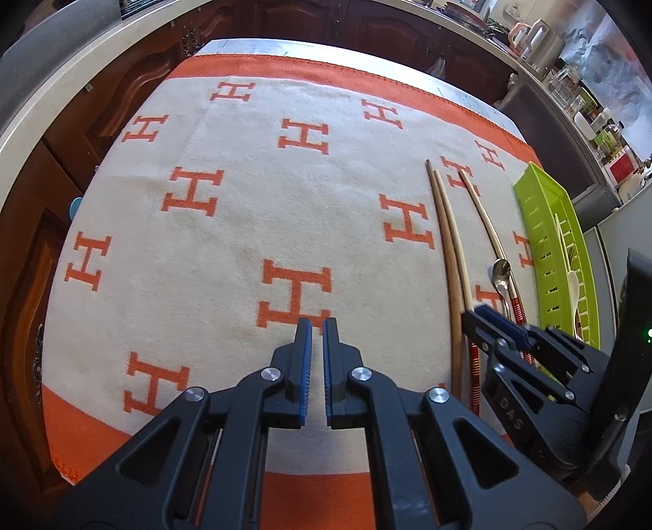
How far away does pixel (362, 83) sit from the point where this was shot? Close to 0.274 meters.
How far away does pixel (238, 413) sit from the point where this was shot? Close to 0.058 meters.
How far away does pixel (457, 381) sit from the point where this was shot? Close to 0.149 meters.
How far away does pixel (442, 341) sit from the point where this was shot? Close to 0.162 meters.
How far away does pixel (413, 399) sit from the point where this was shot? Close to 0.066 meters.
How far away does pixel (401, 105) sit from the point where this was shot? Close to 0.269 meters.
